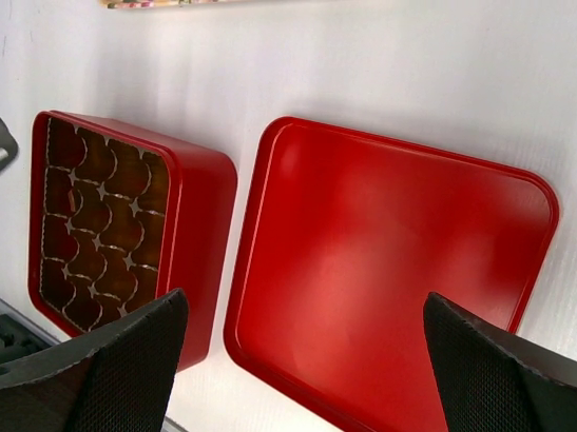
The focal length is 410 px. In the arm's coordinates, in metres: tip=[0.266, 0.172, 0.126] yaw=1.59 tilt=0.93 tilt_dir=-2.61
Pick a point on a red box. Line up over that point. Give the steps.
Red box: at (133, 202)
Spot straight below the gripper: (411, 268)
Gap right in the picture ≈ -0.194 m
Gap up in the picture ≈ 0.039 m
Picture right, in the arm's axes = (cos(yaw), sin(yaw)) = (cos(1.59), sin(1.59)) = (-0.019, 1.000)
Picture up, in the arm's axes = (-sin(yaw), cos(yaw)) = (-1.000, -0.019)
Move = gap right · picture right + gap up · picture up = -0.194 · (-0.019, 1.000) + 0.039 · (-1.000, -0.019) = (-0.035, -0.195) m
Target = tip + move = (0.266, 0.172) + (-0.035, -0.195) = (0.231, -0.023) m
Length of the move = √((-0.035)² + (-0.195)²) = 0.198 m
Already lined up (within 0.02 m)? 0.198 ≥ 0.02, so no
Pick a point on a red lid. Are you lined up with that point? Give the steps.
Red lid: at (365, 223)
Spot straight below the gripper: (411, 268)
Gap right in the picture ≈ -0.030 m
Gap up in the picture ≈ 0.026 m
Picture right, in the arm's axes = (cos(yaw), sin(yaw)) = (cos(1.59), sin(1.59)) = (-0.019, 1.000)
Picture up, in the arm's axes = (-sin(yaw), cos(yaw)) = (-1.000, -0.019)
Move = gap right · picture right + gap up · picture up = -0.030 · (-0.019, 1.000) + 0.026 · (-1.000, -0.019) = (-0.025, -0.030) m
Target = tip + move = (0.266, 0.172) + (-0.025, -0.030) = (0.241, 0.142) m
Length of the move = √((-0.025)² + (-0.030)²) = 0.039 m
Lined up (within 0.02 m)? 0.039 ≥ 0.02, so no
